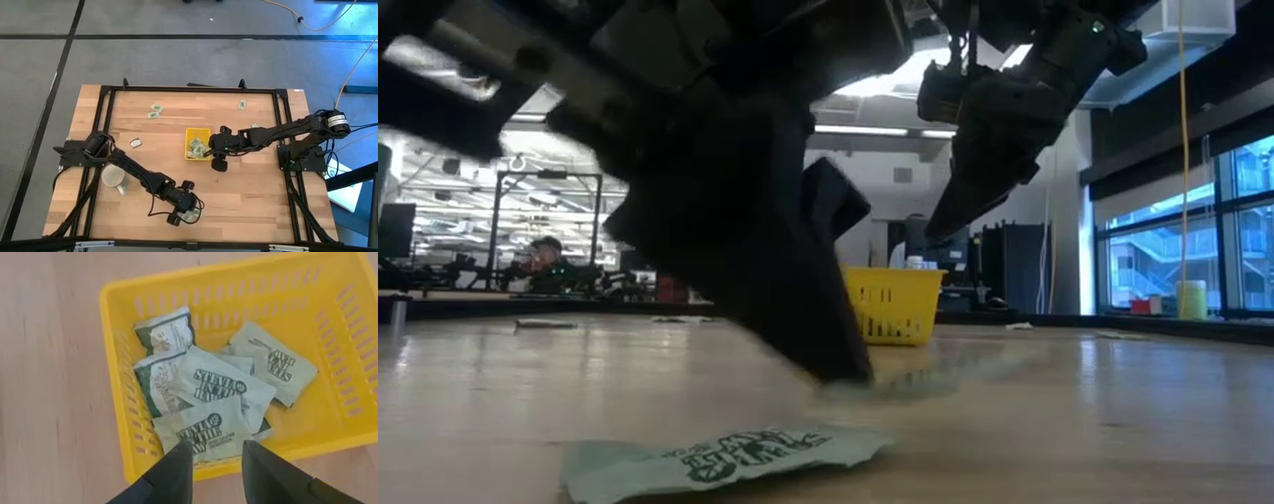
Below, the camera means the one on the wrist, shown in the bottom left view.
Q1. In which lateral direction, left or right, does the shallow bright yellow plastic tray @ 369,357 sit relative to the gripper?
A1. right

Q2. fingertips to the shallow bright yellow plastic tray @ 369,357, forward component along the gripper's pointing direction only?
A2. roughly 7.2 centimetres

